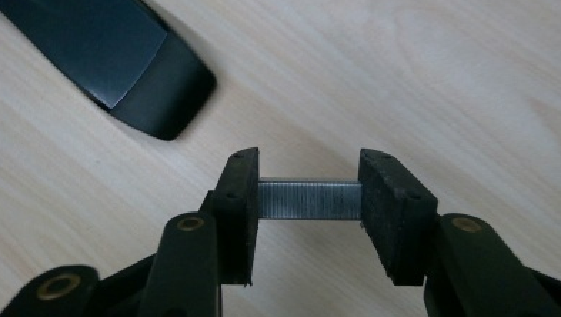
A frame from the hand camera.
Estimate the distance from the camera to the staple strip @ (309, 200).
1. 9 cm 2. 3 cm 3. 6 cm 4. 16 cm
1
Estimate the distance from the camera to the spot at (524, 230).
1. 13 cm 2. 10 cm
1
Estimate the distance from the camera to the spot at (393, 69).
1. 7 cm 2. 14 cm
2
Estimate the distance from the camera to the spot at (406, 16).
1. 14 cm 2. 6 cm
1
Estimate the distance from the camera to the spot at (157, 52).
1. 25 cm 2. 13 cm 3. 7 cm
2
